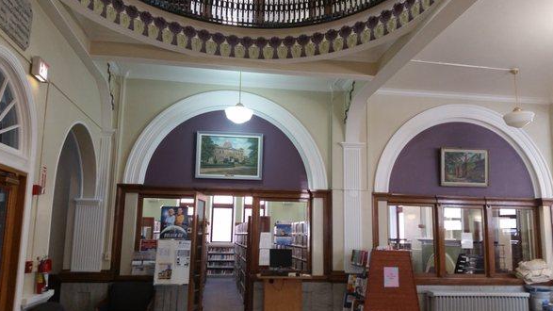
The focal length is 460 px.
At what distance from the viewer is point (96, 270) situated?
7.55m

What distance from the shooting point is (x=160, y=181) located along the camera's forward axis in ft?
27.0

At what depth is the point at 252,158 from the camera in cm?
847

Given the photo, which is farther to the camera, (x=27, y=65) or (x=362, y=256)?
(x=362, y=256)

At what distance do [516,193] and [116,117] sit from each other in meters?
7.58

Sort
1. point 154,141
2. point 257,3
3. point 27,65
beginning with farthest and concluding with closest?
point 154,141 > point 257,3 > point 27,65

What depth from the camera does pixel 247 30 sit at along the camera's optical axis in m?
6.65

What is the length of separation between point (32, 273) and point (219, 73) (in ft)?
14.7

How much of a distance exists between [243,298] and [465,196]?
5.15 meters

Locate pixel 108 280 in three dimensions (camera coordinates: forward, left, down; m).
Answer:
(7.57, 2.74, 2.04)

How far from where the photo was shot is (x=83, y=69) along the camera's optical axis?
6495mm

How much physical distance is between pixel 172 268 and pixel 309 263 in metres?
2.46

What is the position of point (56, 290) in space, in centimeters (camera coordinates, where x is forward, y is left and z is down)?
(743, 354, 217)

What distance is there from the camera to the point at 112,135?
789cm

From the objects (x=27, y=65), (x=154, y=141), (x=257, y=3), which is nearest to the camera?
(x=27, y=65)

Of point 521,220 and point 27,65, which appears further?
point 521,220

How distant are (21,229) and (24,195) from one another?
0.34 m

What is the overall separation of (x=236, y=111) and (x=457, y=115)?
172 inches

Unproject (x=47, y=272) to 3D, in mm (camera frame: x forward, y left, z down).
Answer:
(5100, 2520, 1291)

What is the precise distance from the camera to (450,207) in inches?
347

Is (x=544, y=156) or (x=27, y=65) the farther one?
(x=544, y=156)

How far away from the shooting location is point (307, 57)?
6562 mm

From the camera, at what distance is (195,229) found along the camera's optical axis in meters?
7.74
